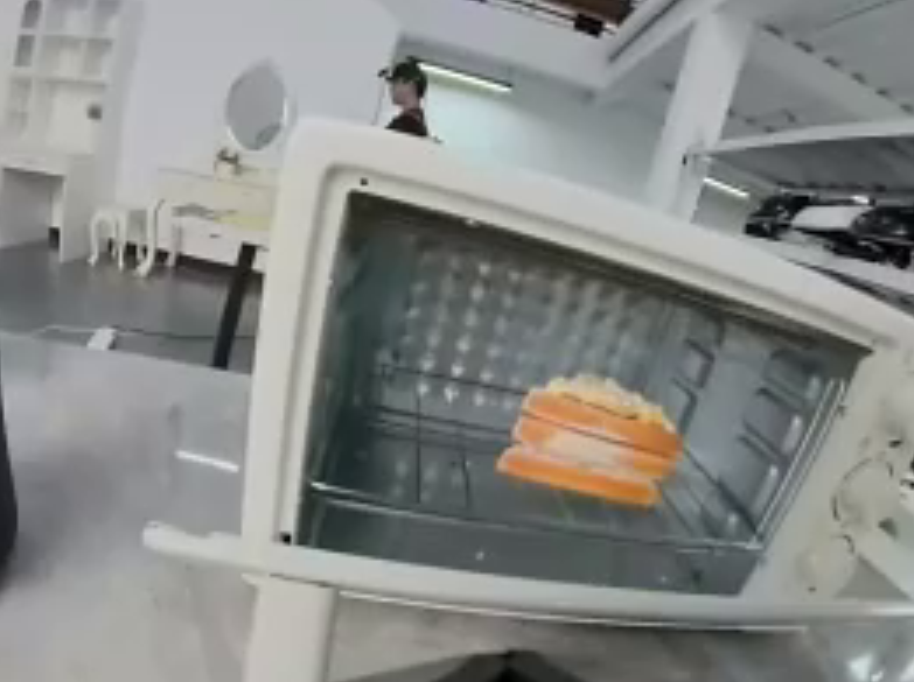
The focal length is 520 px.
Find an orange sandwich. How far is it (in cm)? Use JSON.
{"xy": [590, 438], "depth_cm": 33.0}
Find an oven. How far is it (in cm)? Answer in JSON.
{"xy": [877, 452], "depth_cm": 30.0}
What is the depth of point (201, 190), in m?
3.087
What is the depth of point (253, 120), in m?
3.106
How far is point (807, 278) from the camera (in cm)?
24.7
